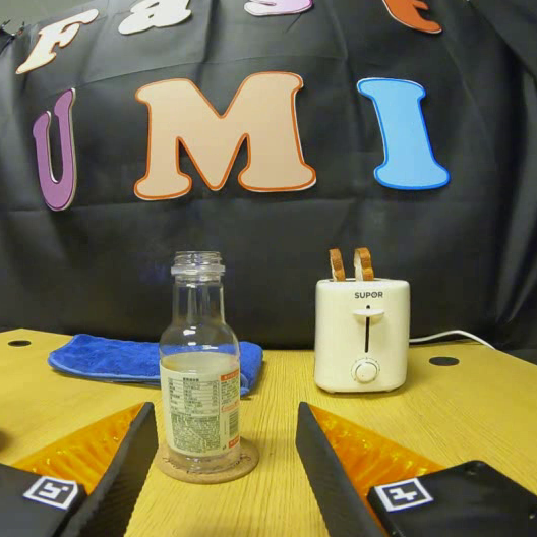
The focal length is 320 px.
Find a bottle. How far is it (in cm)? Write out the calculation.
Pixel: (196, 345)
Opposite edges: (160, 362), (238, 361)
Apparent size = √((238 - 160)² + (362 - 361)²) = 78 px
Real size ≈ 4.8 cm
Depth = focal length × real size / apparent size = 320 × 4.8 / 78 = 19.7 cm
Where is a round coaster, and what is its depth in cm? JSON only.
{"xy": [246, 465], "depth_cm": 19.5}
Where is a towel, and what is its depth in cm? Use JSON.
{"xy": [97, 358], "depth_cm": 41.9}
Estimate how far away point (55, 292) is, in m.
0.643
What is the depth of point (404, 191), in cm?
48.4
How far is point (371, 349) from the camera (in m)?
0.317
